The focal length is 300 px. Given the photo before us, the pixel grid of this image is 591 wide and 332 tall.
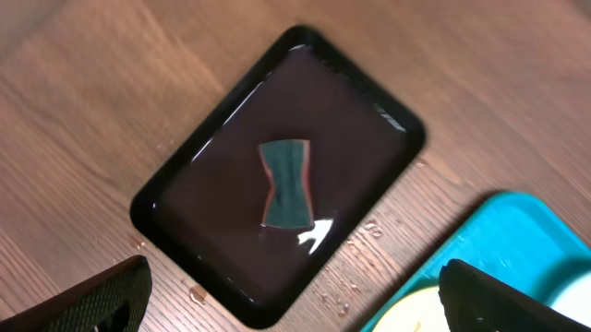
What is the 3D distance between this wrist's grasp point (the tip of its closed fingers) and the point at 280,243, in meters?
0.241

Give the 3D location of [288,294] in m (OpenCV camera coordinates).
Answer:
(-0.008, 0.140, 0.326)

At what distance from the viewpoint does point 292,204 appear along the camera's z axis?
1.078 ft

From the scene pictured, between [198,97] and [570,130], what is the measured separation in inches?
17.27

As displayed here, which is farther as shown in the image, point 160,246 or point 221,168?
point 221,168

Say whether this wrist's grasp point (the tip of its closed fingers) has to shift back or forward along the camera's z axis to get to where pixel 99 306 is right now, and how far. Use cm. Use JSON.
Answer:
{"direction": "back", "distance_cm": 2.4}

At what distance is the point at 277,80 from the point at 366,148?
127 mm

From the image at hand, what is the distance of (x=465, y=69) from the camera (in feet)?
1.159

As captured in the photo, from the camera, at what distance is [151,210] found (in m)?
0.322

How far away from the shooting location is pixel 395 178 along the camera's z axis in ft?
1.049

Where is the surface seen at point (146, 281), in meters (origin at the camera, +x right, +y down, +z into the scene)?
(-0.047, 0.036, 0.094)

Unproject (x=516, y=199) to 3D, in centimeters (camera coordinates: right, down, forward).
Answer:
(24.8, 3.7, 33.4)

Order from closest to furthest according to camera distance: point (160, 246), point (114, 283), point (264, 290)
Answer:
point (114, 283) → point (160, 246) → point (264, 290)

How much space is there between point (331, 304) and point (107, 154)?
0.302m

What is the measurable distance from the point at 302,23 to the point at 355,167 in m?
0.180

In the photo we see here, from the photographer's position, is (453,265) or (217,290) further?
(217,290)

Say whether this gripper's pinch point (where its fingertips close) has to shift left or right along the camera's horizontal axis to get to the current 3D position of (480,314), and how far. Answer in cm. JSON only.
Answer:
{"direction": "right", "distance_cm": 4.9}

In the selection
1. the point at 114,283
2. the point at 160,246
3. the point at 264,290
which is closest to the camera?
the point at 114,283

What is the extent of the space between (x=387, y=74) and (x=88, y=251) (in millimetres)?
394

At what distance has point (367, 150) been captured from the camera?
338 mm

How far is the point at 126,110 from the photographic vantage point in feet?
1.115

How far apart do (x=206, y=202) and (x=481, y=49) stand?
1.208 ft

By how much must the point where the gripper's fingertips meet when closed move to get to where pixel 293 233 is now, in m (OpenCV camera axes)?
(-0.002, 0.040, 0.236)

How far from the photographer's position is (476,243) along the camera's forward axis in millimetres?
337

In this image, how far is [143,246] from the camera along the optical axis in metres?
0.329

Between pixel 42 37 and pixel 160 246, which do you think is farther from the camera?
pixel 42 37

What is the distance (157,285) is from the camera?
0.327 metres
